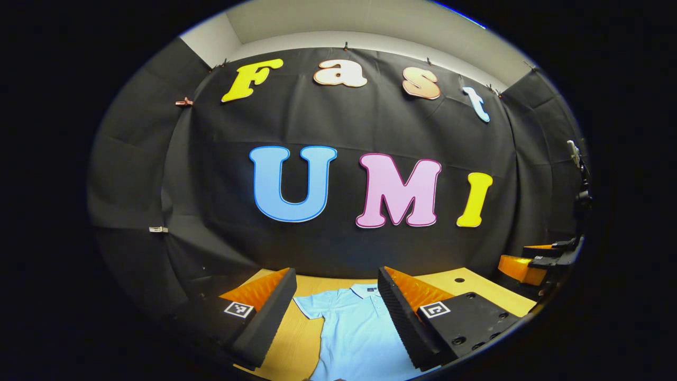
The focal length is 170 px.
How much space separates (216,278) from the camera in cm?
54.9

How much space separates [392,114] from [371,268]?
29.51 inches

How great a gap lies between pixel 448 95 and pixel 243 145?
39.62 inches

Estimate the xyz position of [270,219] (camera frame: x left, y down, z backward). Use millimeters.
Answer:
(277, 112, -619)

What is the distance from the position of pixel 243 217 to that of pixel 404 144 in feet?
2.39

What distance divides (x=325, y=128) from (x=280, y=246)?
22.09 inches

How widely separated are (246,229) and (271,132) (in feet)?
1.51

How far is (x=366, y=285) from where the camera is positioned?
2.159 feet

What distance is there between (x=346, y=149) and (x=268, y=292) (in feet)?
1.91

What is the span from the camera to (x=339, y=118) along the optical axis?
0.59m

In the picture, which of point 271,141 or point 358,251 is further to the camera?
point 358,251

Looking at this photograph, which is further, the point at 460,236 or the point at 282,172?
the point at 460,236

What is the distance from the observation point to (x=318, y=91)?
1.890 ft

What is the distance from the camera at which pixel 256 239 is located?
63.1cm

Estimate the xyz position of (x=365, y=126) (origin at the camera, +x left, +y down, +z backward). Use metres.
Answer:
(-0.091, -0.291, -0.604)

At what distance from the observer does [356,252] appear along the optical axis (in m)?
0.66

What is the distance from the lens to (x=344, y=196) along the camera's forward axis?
622mm

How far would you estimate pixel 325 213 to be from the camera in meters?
0.63

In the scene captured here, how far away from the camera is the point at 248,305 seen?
0.232 ft

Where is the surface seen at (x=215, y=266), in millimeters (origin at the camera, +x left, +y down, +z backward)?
(590, 382, -559)
